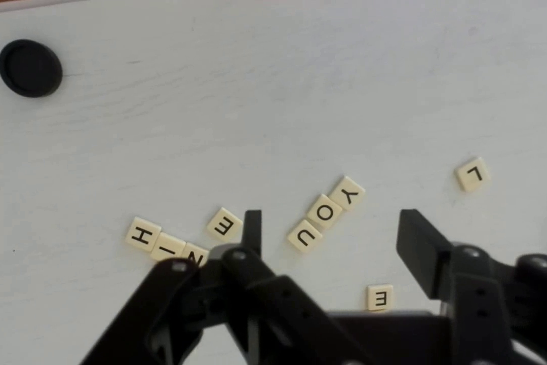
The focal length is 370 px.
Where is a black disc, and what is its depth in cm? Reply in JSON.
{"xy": [30, 68], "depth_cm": 21.2}
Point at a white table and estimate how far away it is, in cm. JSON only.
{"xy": [263, 126], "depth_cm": 23.6}
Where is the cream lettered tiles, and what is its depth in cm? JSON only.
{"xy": [324, 212], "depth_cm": 25.2}
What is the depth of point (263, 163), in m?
0.242
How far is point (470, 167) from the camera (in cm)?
25.5
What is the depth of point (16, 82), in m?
0.213
